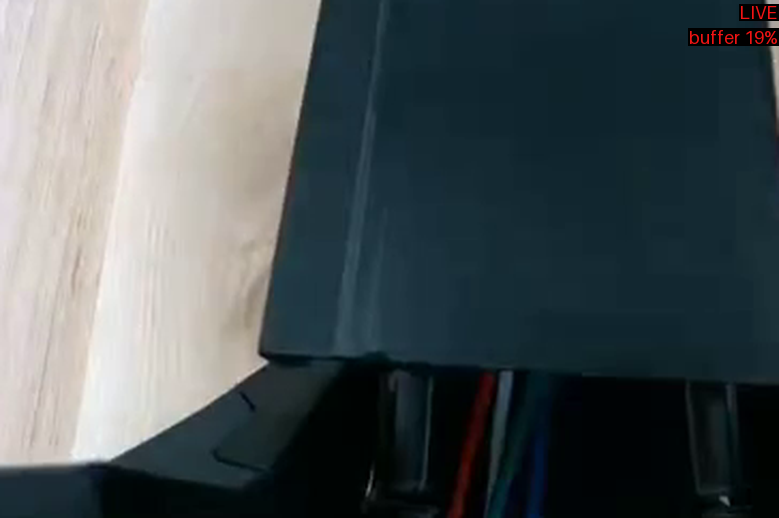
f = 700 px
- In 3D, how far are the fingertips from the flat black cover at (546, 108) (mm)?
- 44 mm.
